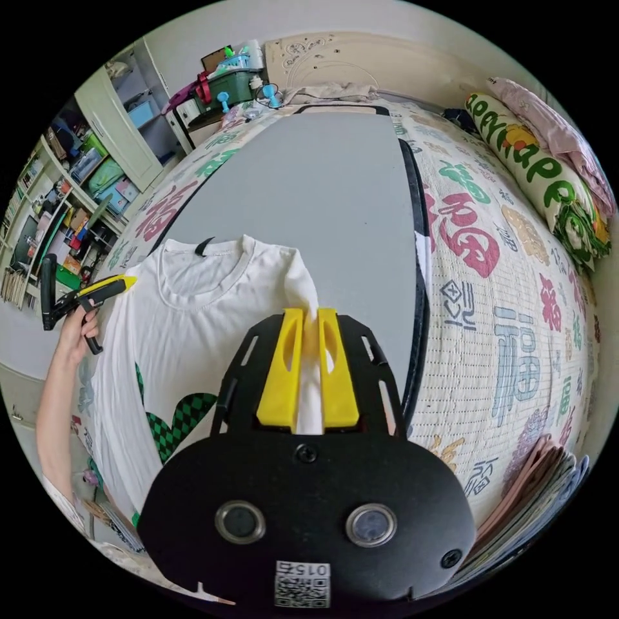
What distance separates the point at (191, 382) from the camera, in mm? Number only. 212
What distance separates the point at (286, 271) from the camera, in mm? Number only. 237
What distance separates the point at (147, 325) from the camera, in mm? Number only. 256
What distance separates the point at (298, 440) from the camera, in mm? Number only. 48
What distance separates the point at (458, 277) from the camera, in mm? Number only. 221
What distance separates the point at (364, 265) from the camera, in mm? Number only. 232
